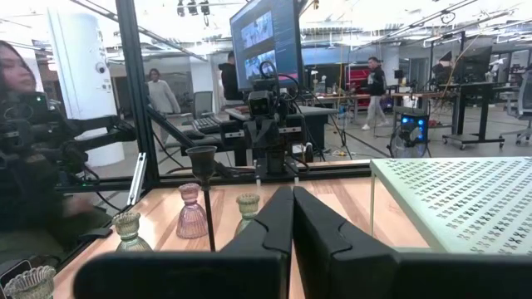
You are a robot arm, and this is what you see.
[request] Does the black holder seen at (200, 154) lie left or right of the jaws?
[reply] left
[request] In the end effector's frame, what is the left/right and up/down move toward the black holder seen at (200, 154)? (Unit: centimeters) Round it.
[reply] left: 8, down: 4
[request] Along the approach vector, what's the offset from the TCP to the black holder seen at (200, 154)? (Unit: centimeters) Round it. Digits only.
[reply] 15
